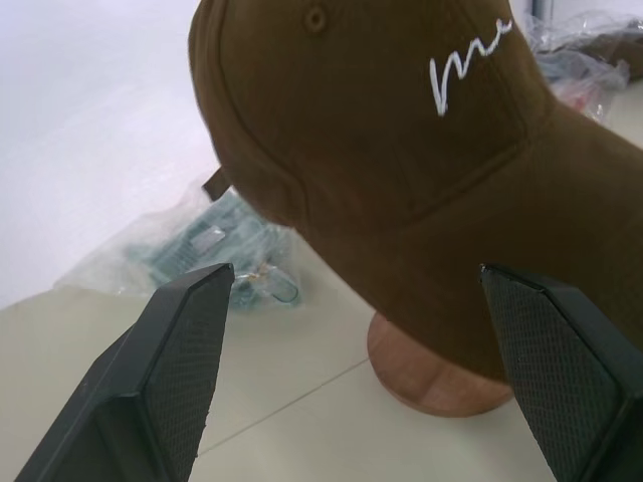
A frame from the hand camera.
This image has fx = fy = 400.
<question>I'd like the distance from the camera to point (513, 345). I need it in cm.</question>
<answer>~8.8 cm</answer>
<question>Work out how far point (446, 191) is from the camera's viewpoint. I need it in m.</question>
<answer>~0.133 m</answer>
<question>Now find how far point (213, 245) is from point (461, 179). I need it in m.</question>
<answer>~0.391 m</answer>
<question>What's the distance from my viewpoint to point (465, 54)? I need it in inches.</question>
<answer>~4.6 in</answer>
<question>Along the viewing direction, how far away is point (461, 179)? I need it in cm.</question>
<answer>~13.2 cm</answer>
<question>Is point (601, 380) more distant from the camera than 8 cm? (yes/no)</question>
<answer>No</answer>
